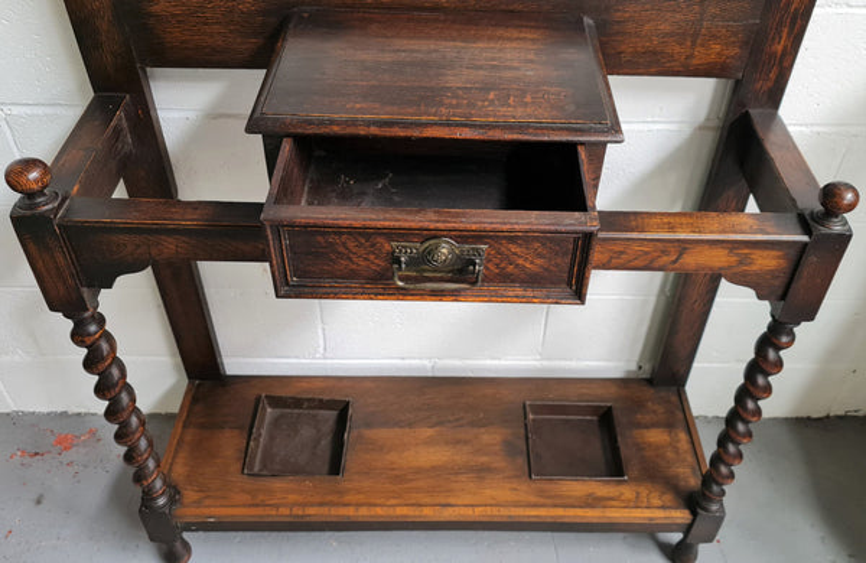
1. Which has the larger depth value, the wooden top shelf located at (438,78) or the lower wooden shelf located at (436,455)?
The lower wooden shelf.
2. Taking depth into account, what's the distance between the wooden top shelf located at (438,78) and the lower wooden shelf located at (436,455)?
About 0.71 m.
3. Tell me whether the rectangular metal drip tray located at (298,436) is closer to the camera than the horizontal wooden rail located at (618,238). Answer yes or no.
No.
4. Between the horizontal wooden rail located at (618,238) and the rectangular metal drip tray located at (298,436), what's the distance?
About 0.78 m.
5. Which is farther away in this picture, the spot at pixel (136,123) or the spot at pixel (586,337)?
The spot at pixel (586,337).
6. How far from the camera would you say the spot at pixel (605,406) is?
About 1.91 m.
